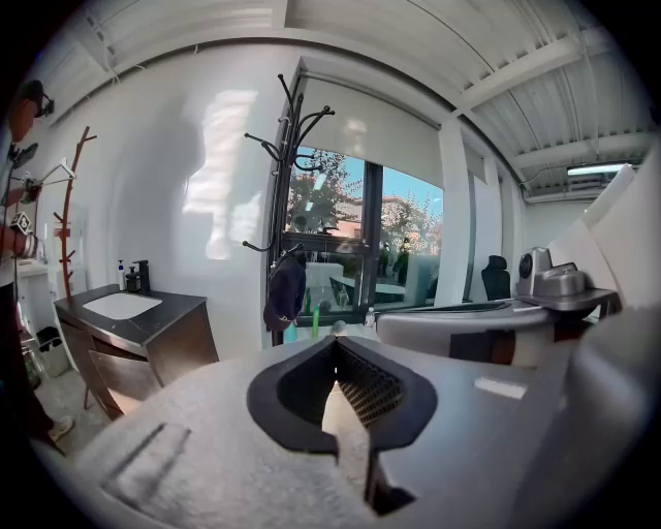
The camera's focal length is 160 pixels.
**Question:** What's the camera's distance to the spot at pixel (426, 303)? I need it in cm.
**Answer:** 156.5 cm.

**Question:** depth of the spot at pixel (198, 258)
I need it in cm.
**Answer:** 65.4 cm.

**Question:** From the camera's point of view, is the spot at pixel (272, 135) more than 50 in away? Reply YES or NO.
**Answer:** NO.

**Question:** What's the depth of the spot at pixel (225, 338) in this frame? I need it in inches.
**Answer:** 28.4 in.

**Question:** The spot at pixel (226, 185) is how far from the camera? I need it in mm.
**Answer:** 662 mm.

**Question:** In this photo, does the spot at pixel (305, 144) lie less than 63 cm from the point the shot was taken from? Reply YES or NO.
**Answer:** NO.

